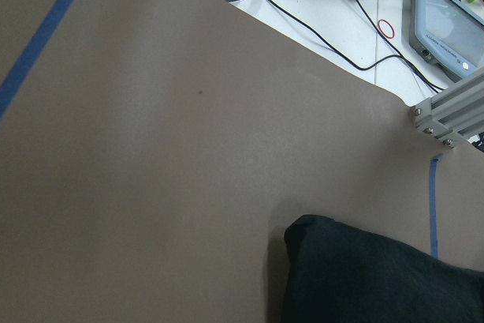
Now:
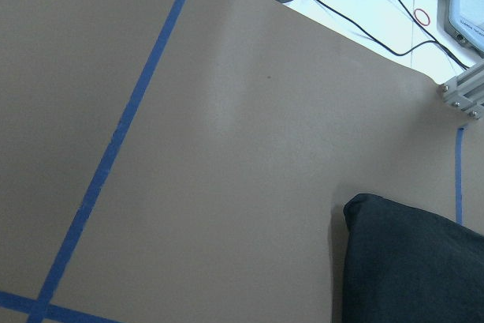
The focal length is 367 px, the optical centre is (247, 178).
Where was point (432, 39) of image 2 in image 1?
[397, 53]
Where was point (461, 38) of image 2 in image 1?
[427, 53]
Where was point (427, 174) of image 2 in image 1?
[398, 218]
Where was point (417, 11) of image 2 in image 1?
[381, 22]
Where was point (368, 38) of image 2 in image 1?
[328, 48]
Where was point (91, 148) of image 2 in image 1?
out of view
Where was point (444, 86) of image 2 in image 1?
[415, 109]
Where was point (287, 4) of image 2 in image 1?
[234, 3]
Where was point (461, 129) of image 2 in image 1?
[435, 159]
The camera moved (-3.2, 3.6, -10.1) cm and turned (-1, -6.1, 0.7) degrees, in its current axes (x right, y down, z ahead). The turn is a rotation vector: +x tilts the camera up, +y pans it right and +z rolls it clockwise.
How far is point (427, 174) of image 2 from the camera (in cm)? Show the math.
In image 1: (398, 218)
Lens distortion: small
With the camera's turn undone = (398, 218) rotated by (1, 6.1, -0.7) degrees = (446, 211)
Shift in y = 211 - 174 = 37 px
Pixels from centre = 211 - 178 = 33 px
Depth = (focal length · move down - pixels from centre · move ahead) / shift = (367 · 3.6 - 33 · (-10.1)) / 37 = (1321.2 - (-333.3)) / 37 = 1654.5 / 37 = 44.7 cm
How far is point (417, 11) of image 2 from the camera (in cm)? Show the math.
In image 1: (381, 22)
Lens distortion: small
With the camera's turn undone = (381, 22) rotated by (1, 6.1, -0.7) degrees = (426, 5)
Shift in x = 426 - 417 = 9 px, too small to triangulate
Estimated depth ≈ 74.8 cm
